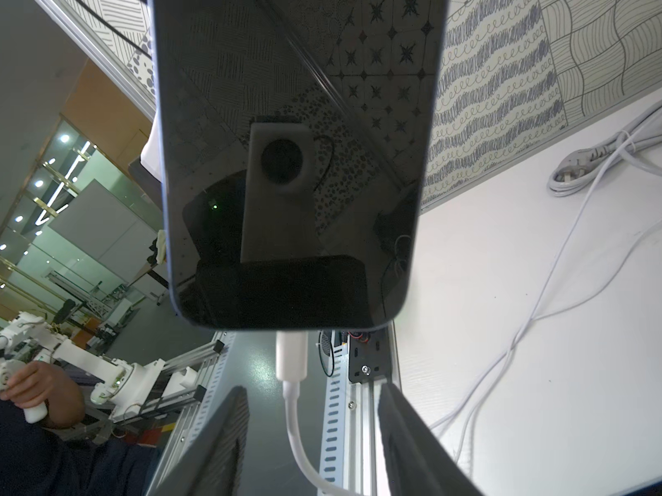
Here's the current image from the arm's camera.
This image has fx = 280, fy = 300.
Input: If I'm looking through this camera, how far away is pixel (x=208, y=324) in inches? No need to be exact. Leave out the unit.
Output: 3
Input: What distance separates pixel (x=55, y=448) from the camera in inches? No need to be exact. Leave out the unit.
Output: 27
Input: From where this photo was taken, how far away is pixel (x=516, y=211) in inches? No need to be exact. Leave out the unit.
Output: 19
